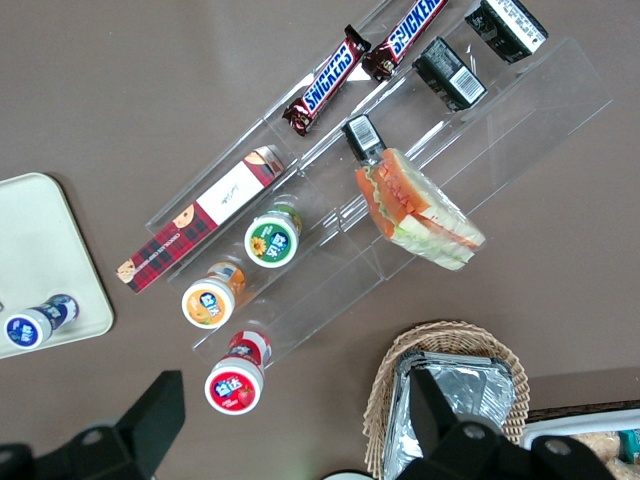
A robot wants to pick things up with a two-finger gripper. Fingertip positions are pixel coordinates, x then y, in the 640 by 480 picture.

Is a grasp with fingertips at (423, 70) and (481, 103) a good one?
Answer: No

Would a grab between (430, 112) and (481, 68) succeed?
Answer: Yes

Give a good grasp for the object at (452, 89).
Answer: [[431, 36], [469, 113]]

